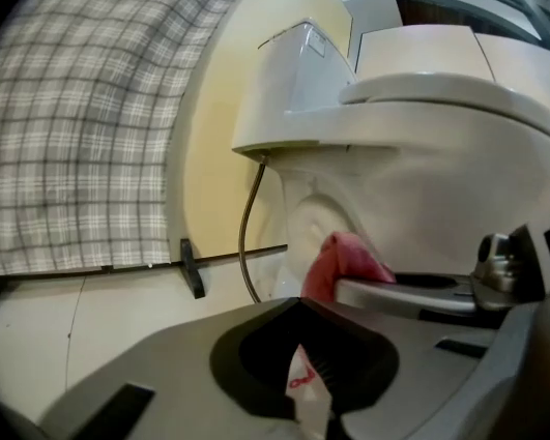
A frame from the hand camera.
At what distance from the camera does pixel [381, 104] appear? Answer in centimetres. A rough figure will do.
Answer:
12 cm
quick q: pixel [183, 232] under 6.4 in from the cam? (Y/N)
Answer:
N
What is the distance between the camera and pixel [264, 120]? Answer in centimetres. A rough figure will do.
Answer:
24 cm
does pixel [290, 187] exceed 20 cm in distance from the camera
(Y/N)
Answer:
Y
